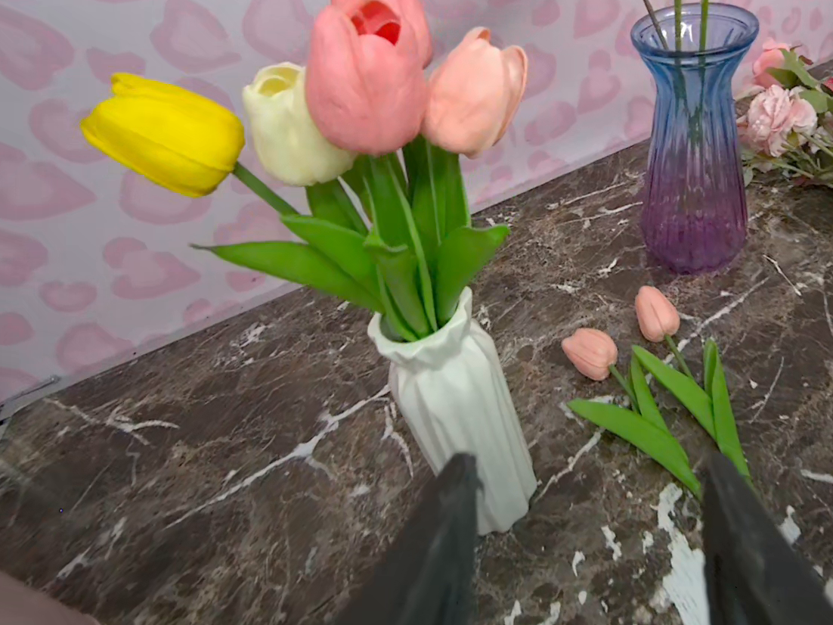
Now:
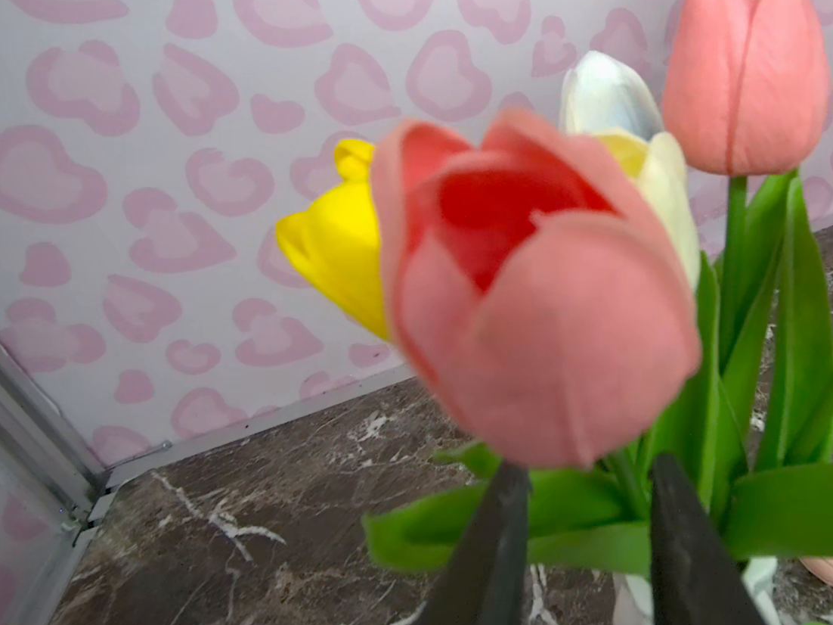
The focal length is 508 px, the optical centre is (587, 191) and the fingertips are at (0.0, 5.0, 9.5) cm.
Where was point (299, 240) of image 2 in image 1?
[93, 132]
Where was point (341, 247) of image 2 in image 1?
[124, 136]
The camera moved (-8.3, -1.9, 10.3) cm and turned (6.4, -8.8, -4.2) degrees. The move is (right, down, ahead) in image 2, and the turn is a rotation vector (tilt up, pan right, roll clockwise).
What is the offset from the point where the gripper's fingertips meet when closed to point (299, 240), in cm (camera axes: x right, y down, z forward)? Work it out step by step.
Same point in image 1: (93, 132)
Lens distortion: small, but non-square pixels can throw off triangulation
Estimated depth ≈ 9.1 cm
Right of the camera = (x - centre x) × depth / focal length = (299 - 587) × 9.1 / 508 = -5.2 cm
Down from the camera = (y - centre y) × depth / focal length = (240 - 191) × 9.1 / 508 = 0.9 cm
From the fingertips = (right, down, depth) - fingertips = (-5.2, 0.9, 9.1) - (0.0, 5.0, 9.5) = (-5.2, -4.1, -0.4) cm
Between the fingers? no
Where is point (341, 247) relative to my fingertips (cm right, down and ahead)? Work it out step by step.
Same point in image 1: (124, 136)
Lens distortion: small
Corrected for the turn = (124, 136) rotated by (-6.4, 8.8, 4.2) degrees = (256, 169)
Shift in x = 256 - 341 = -85 px
Pixels from centre = 256 - 587 = -331 px
Depth = (focal length × move right - pixels from centre × move ahead) / shift = (508 × (-8.3) - (-331) × 10.3) / (-85) = (-4216.4 - (-3409.3)) / (-85) = -807.1 / (-85) = 9.5 cm
Right of the camera = (x - centre x) × depth / focal length = (341 - 587) × 9.5 / 508 = -4.6 cm
Down from the camera = (y - centre y) × depth / focal length = (247 - 191) × 9.5 / 508 = 1.0 cm
From the fingertips = (right, down, depth) - fingertips = (-4.6, 1.0, 9.5) - (0.0, 5.0, 9.5) = (-4.6, -4.0, 0.0) cm
Between the fingers? no
